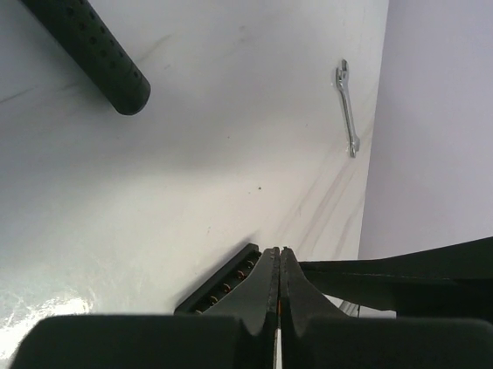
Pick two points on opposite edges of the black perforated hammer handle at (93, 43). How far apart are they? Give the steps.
Physical size: about 1.7 cm
Opposite edges: (75, 60), (108, 31)
Apparent size = sqrt((108 - 75)^2 + (60 - 31)^2) = 44 px
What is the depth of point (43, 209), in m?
0.13
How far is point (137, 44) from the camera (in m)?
0.16
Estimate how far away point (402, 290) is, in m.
0.15
